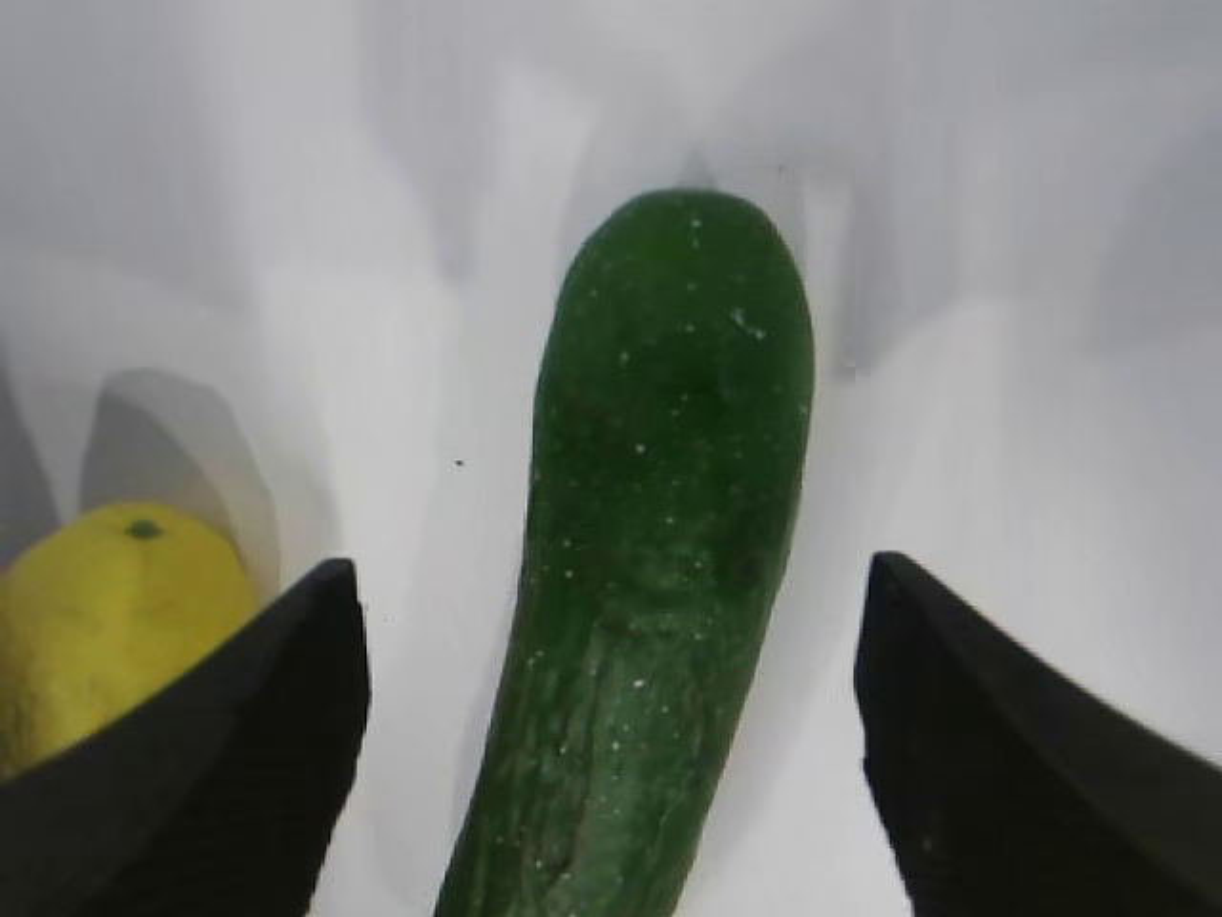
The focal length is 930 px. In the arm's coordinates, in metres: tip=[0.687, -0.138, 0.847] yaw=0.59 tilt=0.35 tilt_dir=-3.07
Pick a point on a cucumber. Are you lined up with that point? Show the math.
Cucumber: at (659, 574)
Where the gripper would land: (636, 573)
Error right in the picture ≈ 0.004 m
Error up in the picture ≈ 0.000 m
Picture right, in the arm's axes = (cos(yaw), sin(yaw)) = (cos(0.59), sin(0.59)) = (0.831, 0.556)
Picture up, in the arm's axes = (-sin(yaw), cos(yaw)) = (-0.556, 0.831)
Move = error right * picture right + error up * picture up = 0.004 * (0.831, 0.556) + 0.000 * (-0.556, 0.831) = (0.003, 0.002) m
Target = tip + move = (0.687, -0.138) + (0.003, 0.002) = (0.690, -0.136) m
Length of the move = sqrt(0.003^2 + 0.002^2) = 0.004 m
Lined up (within 0.02 m)? 0.004 < 0.02, so yes
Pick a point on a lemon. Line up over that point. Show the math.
Lemon: at (105, 621)
Where the gripper would land: (636, 573)
Error right in the picture ≈ -0.096 m
Error up in the picture ≈ -0.021 m
Picture right, in the arm's axes = (cos(yaw), sin(yaw)) = (cos(0.59), sin(0.59)) = (0.831, 0.556)
Picture up, in the arm's axes = (-sin(yaw), cos(yaw)) = (-0.556, 0.831)
Move = error right * picture right + error up * picture up = -0.096 * (0.831, 0.556) + (-0.021) * (-0.556, 0.831) = (-0.068, -0.071) m
Target = tip + move = (0.687, -0.138) + (-0.068, -0.071) = (0.619, -0.209) m
Length of the move = sqrt((-0.068)^2 + (-0.071)^2) = 0.098 m
Lined up before the move (within 0.02 m)? 0.098 >= 0.02, so no
